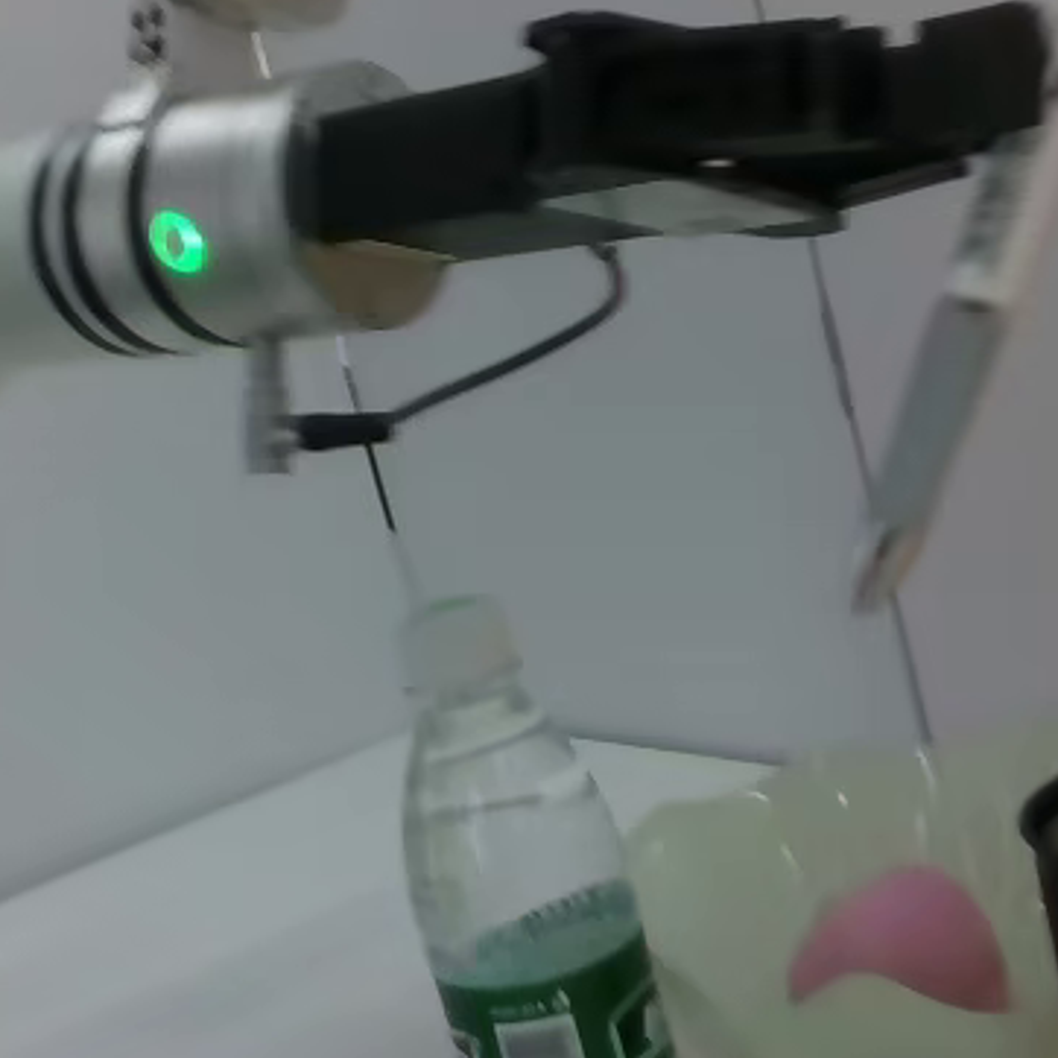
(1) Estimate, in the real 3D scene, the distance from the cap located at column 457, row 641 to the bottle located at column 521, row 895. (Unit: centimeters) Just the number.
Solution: 6.8
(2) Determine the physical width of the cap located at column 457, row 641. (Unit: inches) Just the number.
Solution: 1.1
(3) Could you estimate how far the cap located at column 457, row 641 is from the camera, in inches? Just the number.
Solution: 18.2
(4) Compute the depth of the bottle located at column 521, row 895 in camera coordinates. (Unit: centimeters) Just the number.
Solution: 46.2
